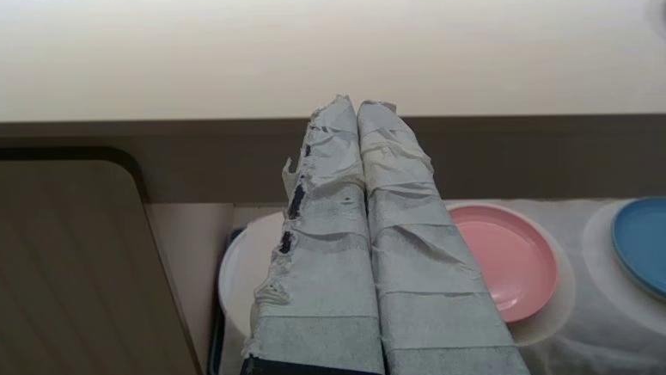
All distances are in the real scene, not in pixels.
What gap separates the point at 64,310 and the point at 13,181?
0.633ft

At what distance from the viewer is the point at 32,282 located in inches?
21.49

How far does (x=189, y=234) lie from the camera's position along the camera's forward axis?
0.66m

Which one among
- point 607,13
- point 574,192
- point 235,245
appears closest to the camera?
point 574,192

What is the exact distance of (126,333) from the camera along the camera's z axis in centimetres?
62.0

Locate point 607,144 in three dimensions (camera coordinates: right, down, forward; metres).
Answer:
(0.211, -0.033, 0.440)

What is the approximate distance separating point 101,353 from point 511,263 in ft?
1.85

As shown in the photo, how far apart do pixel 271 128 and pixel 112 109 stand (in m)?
0.12

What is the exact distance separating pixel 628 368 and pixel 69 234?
716mm

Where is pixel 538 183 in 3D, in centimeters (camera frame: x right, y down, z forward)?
(16.7, -0.4, 46.7)

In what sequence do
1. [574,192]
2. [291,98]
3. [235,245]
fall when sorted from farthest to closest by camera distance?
[235,245], [574,192], [291,98]

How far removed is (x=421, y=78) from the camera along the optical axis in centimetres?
44.9

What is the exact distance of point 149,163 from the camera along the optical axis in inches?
17.38

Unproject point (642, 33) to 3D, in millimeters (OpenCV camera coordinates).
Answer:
(275, -138, 504)

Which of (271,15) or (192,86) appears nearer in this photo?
(192,86)

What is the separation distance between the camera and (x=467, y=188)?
46.8 centimetres

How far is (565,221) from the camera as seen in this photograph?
908 millimetres

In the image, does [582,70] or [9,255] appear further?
[9,255]

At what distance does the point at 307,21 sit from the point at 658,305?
63.7cm

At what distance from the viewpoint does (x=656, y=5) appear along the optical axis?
54.1cm

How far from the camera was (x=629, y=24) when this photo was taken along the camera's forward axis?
513 mm

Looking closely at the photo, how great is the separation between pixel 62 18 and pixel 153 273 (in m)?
0.26

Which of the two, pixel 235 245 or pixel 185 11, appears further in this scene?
pixel 235 245
